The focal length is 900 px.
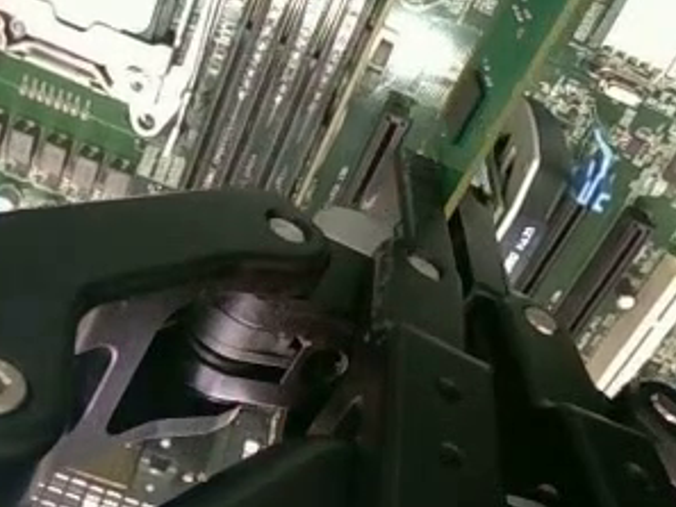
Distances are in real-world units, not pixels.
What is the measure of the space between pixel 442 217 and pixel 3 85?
0.182 metres

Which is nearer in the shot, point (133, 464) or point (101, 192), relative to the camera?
point (101, 192)

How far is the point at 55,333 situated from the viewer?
0.080m

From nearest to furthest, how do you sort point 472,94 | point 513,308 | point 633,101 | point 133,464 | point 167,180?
point 513,308 → point 472,94 → point 633,101 → point 167,180 → point 133,464

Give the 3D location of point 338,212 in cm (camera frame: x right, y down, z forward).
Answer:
(0.0, -0.6, 13.7)

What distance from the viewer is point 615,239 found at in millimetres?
276

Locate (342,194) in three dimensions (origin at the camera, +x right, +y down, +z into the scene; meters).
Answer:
(0.002, -0.018, 0.282)

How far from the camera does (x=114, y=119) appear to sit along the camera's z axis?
277 millimetres

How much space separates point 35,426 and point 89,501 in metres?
0.245

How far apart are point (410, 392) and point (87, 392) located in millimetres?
34

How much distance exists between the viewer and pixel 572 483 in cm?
9.3

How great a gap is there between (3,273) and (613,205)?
22.6 cm

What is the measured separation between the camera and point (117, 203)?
0.335 feet

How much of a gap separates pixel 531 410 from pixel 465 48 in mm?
169

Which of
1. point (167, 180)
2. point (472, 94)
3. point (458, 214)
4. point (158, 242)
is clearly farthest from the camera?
point (167, 180)

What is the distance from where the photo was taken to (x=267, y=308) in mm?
111

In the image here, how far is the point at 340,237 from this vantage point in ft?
0.431

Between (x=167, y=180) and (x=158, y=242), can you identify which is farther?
(x=167, y=180)

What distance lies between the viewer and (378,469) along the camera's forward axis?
0.079 m

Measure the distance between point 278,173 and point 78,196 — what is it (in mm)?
66

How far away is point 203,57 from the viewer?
0.262 meters

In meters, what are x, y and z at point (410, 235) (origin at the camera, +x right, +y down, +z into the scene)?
(0.011, -0.003, 0.130)

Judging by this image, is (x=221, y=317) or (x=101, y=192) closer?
(x=221, y=317)
